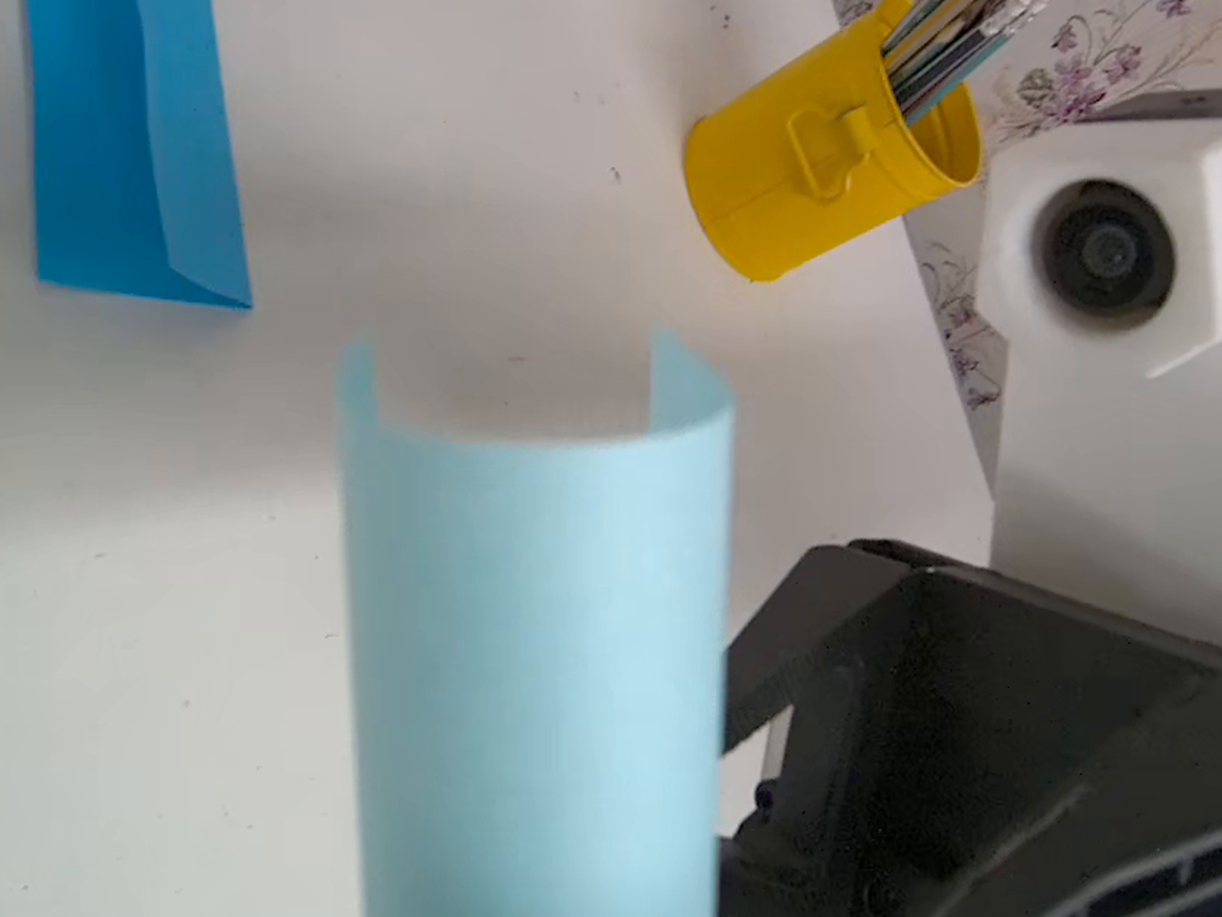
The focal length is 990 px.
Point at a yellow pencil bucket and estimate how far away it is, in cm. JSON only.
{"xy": [807, 165], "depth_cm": 47.1}
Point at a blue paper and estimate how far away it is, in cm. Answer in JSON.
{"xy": [132, 153], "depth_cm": 31.2}
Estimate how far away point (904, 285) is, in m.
0.67
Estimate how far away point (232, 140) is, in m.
0.34
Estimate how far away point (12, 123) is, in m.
0.29
